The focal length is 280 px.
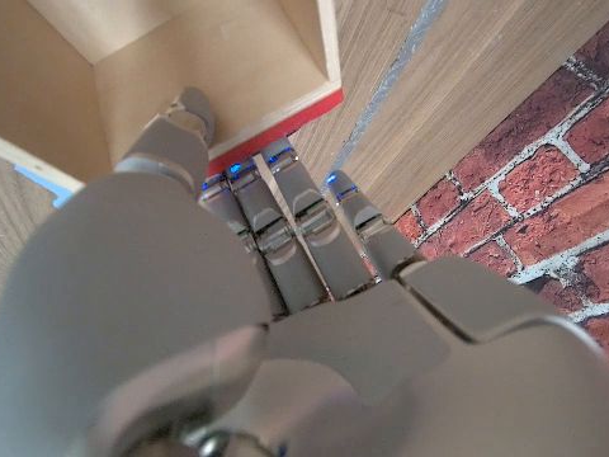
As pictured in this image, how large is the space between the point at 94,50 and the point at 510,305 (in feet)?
0.658

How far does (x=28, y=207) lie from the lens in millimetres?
234

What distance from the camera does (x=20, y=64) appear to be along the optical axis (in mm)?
111

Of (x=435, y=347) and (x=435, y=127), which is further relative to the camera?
(x=435, y=127)

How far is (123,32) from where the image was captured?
0.476 ft

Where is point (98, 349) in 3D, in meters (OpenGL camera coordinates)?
(-0.028, -0.015, -0.038)

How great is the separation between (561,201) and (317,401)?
1.587 ft

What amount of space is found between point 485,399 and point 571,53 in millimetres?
479

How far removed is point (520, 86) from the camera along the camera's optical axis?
0.368m

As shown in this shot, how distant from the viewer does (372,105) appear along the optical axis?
11.43 inches

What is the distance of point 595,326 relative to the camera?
0.370 metres

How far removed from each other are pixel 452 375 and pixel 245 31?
150 millimetres

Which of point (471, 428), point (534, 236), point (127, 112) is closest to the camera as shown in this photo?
point (471, 428)

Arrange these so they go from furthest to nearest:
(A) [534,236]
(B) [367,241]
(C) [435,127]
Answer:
(A) [534,236] > (C) [435,127] > (B) [367,241]

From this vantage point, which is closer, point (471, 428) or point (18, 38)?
point (471, 428)

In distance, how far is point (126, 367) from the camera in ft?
0.123

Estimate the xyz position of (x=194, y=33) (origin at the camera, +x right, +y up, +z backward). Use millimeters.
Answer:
(-54, 89, -143)

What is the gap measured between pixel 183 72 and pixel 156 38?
0.027 m

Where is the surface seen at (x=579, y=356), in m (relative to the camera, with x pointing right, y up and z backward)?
(0.050, -0.022, -0.052)

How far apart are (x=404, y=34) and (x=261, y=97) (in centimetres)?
17.4

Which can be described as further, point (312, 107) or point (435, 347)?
point (312, 107)

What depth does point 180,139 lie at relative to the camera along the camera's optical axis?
8.9 centimetres

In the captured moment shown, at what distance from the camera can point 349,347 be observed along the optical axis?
6.1 cm
